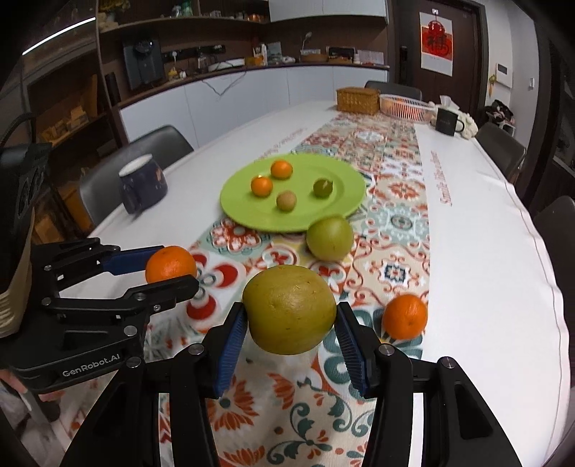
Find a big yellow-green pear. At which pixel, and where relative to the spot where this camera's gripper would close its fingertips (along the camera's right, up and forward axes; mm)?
[289, 310], offset (-2, 9, -34)

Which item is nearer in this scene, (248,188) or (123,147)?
(248,188)

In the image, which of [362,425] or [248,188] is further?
[248,188]

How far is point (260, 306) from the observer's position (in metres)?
0.099

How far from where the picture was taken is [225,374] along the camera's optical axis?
73 mm

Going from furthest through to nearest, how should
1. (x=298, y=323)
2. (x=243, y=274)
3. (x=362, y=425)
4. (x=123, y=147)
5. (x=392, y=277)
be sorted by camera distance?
(x=123, y=147) → (x=243, y=274) → (x=392, y=277) → (x=362, y=425) → (x=298, y=323)

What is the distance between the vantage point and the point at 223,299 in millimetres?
217

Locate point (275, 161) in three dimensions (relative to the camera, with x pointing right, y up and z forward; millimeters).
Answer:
(-26, 146, 356)

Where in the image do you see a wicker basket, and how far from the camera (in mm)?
[358, 100], 702 mm

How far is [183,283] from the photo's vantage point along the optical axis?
12.7 cm

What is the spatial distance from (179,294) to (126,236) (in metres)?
0.290

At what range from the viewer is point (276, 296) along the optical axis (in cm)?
9.8

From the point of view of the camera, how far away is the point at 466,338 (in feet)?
0.508

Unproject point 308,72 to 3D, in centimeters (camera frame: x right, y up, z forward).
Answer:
(15.5, 153.0, 149.4)

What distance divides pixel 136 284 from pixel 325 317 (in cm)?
25.5

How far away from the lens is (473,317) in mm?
168

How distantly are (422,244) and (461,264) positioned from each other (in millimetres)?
60

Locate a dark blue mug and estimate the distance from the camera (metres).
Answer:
[142, 184], 0.325 metres

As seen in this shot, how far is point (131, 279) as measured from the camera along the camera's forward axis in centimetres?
24.2

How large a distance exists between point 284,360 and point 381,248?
16.7 centimetres

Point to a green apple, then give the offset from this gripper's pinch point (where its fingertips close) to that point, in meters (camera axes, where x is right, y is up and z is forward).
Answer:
[329,238], offset (0.036, 0.045, 0.081)
